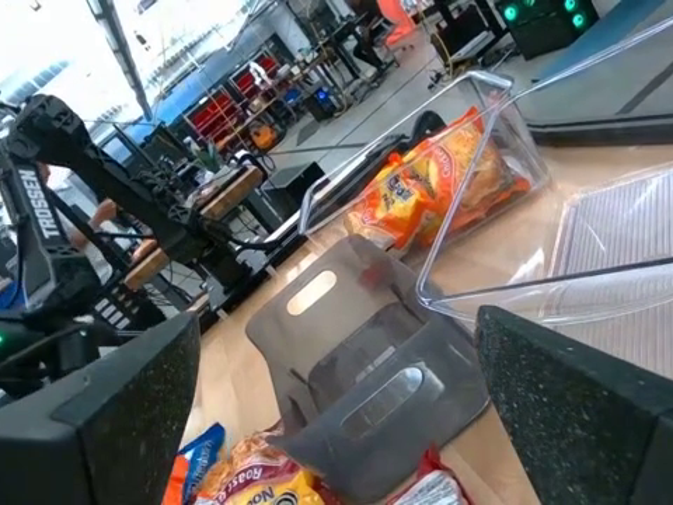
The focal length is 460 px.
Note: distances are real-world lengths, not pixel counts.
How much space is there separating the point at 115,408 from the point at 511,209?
46.5cm

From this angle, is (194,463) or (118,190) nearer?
(194,463)

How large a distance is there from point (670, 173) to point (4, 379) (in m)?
0.583

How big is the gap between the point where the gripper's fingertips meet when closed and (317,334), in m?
0.354

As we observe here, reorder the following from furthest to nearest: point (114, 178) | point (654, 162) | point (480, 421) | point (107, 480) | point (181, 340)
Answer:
point (114, 178), point (654, 162), point (480, 421), point (181, 340), point (107, 480)

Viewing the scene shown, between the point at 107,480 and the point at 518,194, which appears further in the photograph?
the point at 518,194

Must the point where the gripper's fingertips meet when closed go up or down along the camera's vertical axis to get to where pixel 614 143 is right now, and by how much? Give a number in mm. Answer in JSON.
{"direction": "up", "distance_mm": 117}

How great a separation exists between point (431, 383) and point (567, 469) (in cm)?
19.6

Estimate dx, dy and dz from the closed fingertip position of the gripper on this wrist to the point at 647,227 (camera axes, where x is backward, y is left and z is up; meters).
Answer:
(-0.233, -0.221, 0.036)

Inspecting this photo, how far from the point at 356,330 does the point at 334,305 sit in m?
0.037

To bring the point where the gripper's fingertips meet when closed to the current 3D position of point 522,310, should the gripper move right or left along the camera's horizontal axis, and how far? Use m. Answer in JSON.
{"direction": "right", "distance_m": 0.087}

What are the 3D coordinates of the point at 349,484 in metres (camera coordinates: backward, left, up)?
(-0.286, -0.008, -0.146)

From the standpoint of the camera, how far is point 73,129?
0.559 m

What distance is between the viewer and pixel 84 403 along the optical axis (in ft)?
0.191

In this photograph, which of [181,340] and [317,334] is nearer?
[181,340]

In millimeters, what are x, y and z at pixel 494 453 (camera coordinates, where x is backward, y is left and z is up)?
(-275, -92, -119)

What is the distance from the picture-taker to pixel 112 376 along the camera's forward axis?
2.61 inches

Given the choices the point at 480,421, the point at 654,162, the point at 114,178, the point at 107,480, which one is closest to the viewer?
the point at 107,480

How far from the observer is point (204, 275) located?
82.6 centimetres

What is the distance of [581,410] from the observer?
0.076 meters

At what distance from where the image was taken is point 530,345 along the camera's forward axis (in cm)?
8.8

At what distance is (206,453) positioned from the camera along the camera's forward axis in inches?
15.11

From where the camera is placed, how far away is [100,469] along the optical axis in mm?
58

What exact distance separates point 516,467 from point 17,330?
438 mm

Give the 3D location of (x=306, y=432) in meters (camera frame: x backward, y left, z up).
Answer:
(-0.253, 0.017, -0.101)

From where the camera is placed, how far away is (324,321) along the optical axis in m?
0.460
